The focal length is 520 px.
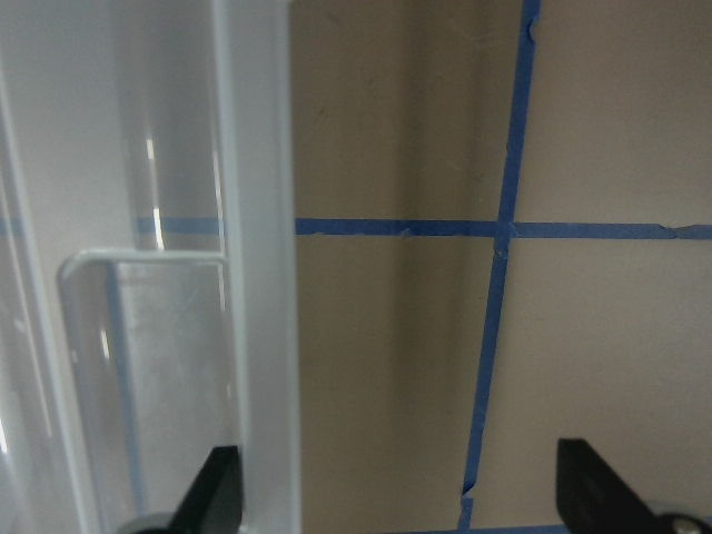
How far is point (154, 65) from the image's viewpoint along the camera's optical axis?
274 millimetres

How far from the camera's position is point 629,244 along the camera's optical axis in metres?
0.329

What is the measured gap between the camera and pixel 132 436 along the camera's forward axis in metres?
0.341

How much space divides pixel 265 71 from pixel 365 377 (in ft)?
0.648

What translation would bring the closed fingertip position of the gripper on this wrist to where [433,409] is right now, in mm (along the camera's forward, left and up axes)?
(195, -40, -40)

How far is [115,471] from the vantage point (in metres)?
0.348

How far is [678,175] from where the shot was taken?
31.7 centimetres

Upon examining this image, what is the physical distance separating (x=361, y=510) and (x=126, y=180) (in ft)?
0.903

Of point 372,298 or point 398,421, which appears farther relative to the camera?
point 398,421

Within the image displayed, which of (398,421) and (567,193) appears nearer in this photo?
(567,193)

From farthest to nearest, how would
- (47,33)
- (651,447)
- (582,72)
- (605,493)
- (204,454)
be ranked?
1. (651,447)
2. (204,454)
3. (582,72)
4. (47,33)
5. (605,493)

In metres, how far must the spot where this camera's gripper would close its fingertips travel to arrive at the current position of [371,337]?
0.174

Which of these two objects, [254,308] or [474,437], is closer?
[254,308]

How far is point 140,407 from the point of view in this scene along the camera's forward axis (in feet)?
1.100

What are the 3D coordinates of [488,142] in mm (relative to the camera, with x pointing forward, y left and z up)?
(302, -76, 72)

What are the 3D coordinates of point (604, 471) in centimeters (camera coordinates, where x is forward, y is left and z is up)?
(12.4, -5.9, -4.9)

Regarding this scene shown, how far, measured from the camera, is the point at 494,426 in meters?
0.363

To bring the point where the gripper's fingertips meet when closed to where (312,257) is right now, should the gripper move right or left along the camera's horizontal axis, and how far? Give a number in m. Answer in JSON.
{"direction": "left", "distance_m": 0.040}

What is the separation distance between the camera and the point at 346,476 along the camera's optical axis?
0.366 metres

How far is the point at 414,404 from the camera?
0.352 meters

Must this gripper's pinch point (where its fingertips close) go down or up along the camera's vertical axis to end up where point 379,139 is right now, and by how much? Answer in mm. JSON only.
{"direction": "up", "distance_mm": 131}

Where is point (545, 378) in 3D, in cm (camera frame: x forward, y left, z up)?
(35.5, -12.8, -7.7)

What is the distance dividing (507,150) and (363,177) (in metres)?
0.086

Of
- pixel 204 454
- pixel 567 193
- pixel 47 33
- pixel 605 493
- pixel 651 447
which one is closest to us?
pixel 605 493

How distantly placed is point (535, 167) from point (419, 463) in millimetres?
217

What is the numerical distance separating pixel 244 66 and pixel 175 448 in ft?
0.814

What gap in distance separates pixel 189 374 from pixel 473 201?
0.208 metres
